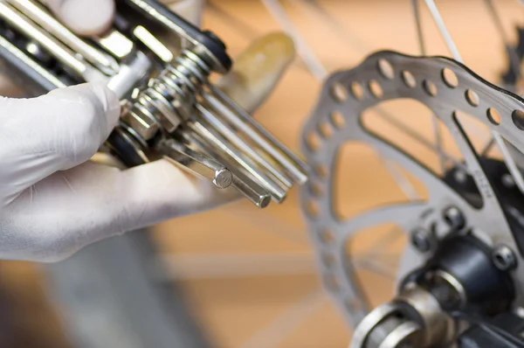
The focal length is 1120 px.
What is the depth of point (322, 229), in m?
0.460
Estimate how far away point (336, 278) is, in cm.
46.6
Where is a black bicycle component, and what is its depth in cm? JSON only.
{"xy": [465, 277], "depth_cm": 38.6}
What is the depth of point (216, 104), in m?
0.386
